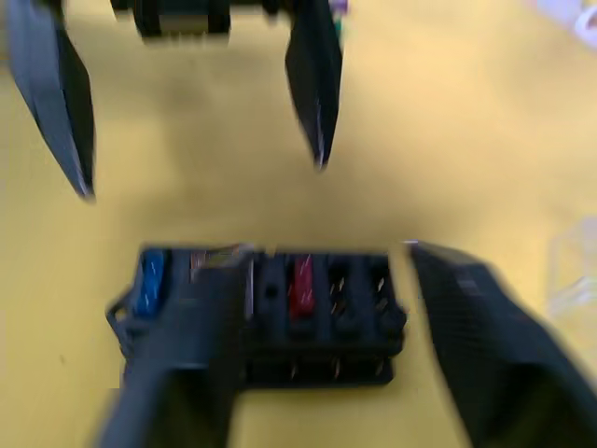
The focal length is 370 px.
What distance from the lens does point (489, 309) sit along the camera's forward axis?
0.217 feet

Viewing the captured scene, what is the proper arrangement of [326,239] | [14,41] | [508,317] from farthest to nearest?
[326,239], [14,41], [508,317]

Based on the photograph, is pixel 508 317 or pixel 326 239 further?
pixel 326 239

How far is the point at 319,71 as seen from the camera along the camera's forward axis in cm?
13.0

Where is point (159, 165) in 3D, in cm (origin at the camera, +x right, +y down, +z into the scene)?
(-6.6, -2.6, 17.1)

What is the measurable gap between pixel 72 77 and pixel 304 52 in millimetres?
79

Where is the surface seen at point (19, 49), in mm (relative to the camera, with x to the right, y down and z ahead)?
(-83, -50, 106)

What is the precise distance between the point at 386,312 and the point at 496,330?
0.197 feet

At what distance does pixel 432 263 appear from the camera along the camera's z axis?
8.6 centimetres

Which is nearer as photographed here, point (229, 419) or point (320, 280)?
point (229, 419)

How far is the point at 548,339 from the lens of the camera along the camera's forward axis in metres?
0.06

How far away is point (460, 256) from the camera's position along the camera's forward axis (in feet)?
0.28

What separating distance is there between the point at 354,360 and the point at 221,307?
0.07 metres

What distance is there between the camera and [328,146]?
133 mm

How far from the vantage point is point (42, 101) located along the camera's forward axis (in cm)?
10.6

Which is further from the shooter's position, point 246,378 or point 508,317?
point 246,378

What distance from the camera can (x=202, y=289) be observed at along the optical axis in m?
0.07

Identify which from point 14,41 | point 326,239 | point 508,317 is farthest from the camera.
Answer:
point 326,239

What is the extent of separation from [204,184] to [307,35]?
0.259 ft

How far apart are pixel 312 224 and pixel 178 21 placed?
9.8 centimetres

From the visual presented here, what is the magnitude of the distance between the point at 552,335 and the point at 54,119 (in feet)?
0.44

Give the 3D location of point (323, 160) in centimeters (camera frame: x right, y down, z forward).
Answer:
(0.9, -2.2, 13.4)

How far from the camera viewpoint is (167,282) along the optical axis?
0.12 metres
